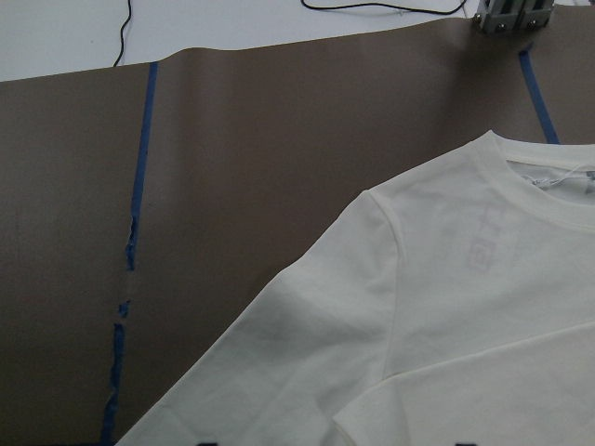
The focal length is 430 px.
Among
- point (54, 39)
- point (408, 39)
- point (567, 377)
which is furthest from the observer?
point (54, 39)

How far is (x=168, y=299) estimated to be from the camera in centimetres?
37.4

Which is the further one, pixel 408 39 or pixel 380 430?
pixel 408 39

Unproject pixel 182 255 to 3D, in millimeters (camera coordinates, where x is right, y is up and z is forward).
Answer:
(-106, -31, 391)

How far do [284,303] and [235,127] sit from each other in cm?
19.5

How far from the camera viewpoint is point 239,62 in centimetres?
48.6

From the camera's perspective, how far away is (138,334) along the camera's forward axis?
36.4 cm

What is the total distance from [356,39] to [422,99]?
0.363ft

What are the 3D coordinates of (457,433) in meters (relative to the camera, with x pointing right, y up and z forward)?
(0.112, -0.150, 0.303)

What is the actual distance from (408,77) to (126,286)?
0.34 m

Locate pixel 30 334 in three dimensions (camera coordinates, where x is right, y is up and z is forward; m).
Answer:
(-0.236, -0.099, 0.377)

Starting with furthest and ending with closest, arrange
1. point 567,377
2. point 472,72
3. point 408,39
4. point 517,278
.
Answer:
point 408,39
point 472,72
point 517,278
point 567,377

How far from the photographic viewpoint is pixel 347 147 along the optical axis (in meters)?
0.42

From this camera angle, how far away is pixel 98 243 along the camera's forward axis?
16.03 inches

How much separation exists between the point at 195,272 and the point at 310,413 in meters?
0.15

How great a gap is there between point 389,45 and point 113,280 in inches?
14.59

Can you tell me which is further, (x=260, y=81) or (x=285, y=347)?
(x=260, y=81)

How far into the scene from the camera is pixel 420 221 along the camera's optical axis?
1.230 feet

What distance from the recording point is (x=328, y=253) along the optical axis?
1.224ft

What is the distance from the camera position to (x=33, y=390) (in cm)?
35.5

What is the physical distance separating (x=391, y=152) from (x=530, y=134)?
0.424ft

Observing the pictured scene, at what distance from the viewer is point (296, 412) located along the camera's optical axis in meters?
0.32
